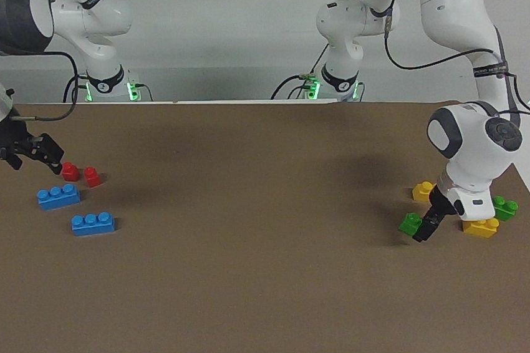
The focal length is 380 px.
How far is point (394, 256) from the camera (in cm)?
94.2
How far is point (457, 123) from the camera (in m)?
0.76
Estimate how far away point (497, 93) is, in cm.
78.9
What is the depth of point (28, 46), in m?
0.57
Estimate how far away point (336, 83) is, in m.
1.31
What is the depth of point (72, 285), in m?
0.89
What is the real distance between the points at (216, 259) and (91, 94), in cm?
78.4
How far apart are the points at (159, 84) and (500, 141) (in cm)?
158.2
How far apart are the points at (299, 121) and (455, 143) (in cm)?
51.7
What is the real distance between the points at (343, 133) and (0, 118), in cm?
91.1
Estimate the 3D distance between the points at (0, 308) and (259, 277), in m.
0.59
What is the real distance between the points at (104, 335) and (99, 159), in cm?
49.0
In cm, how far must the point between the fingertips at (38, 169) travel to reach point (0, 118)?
18.0
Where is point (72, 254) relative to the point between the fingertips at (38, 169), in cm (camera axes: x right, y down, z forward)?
-0.1, 20.3, 16.6
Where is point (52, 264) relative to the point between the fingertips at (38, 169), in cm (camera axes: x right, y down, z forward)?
-4.1, 22.5, 15.1
